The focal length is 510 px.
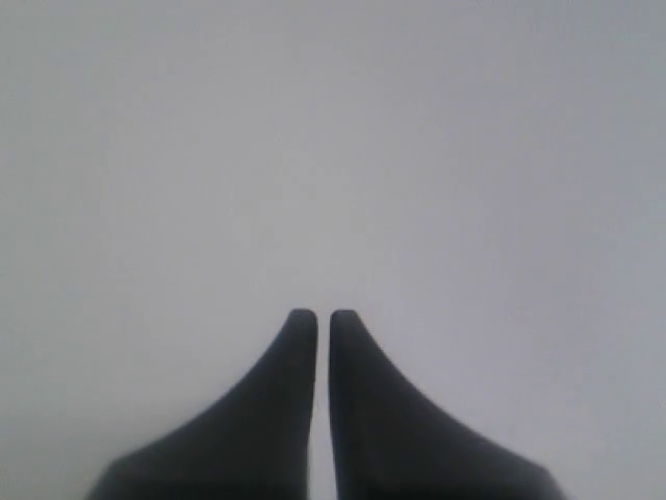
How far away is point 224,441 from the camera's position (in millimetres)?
62

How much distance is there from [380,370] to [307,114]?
30.0 centimetres

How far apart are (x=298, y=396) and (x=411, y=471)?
2.5cm

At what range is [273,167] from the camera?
1.209ft

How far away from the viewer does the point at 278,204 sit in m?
0.371

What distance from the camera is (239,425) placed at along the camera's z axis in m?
0.067

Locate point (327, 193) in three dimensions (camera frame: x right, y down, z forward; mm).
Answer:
(-3, -24, 371)

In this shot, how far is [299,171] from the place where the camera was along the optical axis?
0.369 meters

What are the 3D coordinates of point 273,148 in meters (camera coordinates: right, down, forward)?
(-0.042, -0.056, 0.367)

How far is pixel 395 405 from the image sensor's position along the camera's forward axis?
7.8 cm

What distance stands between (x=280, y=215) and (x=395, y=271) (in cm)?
9.4

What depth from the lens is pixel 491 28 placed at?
1.200 feet

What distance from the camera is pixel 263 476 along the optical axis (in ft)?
0.170

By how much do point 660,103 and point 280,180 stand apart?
0.280 metres

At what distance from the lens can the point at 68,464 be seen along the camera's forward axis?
1.277 ft

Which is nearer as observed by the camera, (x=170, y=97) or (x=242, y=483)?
(x=242, y=483)

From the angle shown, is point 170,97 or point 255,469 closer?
point 255,469

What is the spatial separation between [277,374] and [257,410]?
1.2cm

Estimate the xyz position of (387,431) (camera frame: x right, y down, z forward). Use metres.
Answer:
(0.008, 0.027, 0.069)

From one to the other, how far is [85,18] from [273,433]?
0.377m
